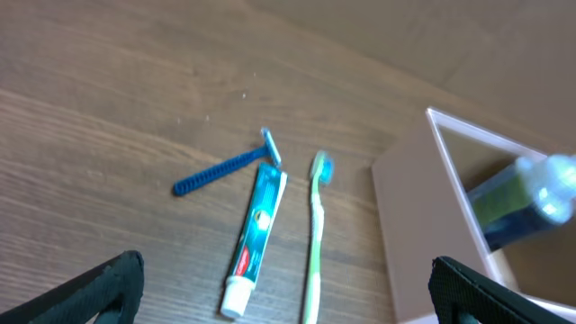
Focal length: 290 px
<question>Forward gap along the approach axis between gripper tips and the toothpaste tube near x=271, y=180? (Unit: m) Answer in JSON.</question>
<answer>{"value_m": 0.182}</answer>
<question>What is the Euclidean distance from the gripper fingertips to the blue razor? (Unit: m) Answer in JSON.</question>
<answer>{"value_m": 0.196}</answer>
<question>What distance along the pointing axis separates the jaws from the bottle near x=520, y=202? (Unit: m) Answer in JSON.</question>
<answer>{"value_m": 0.180}</answer>
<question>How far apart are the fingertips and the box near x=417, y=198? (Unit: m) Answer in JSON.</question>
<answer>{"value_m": 0.221}</answer>
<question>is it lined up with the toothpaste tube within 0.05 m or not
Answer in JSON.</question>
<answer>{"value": false}</answer>
